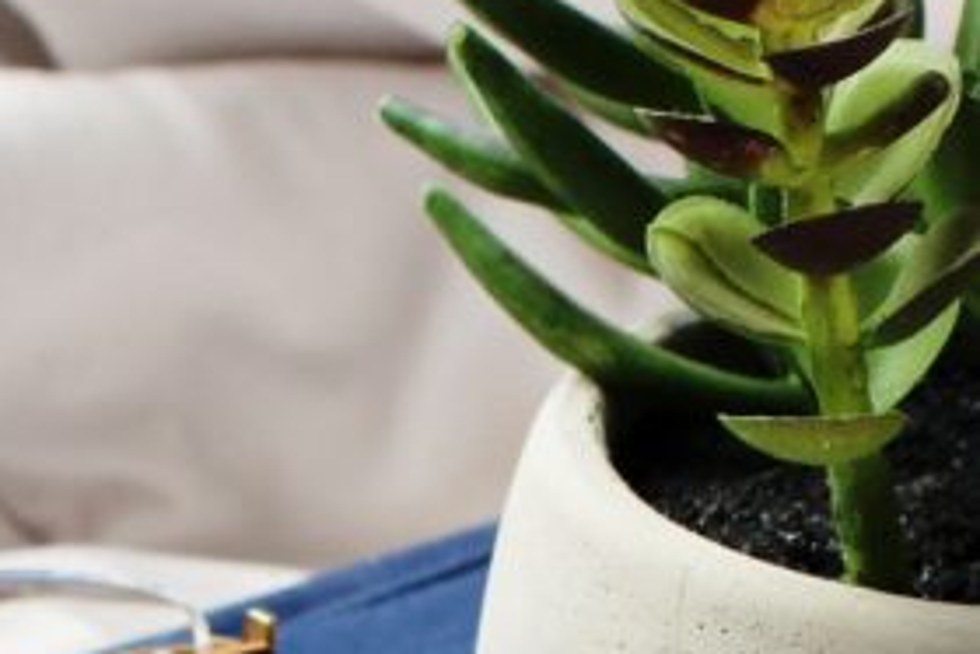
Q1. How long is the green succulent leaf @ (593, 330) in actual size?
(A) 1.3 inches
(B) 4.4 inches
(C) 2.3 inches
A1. A

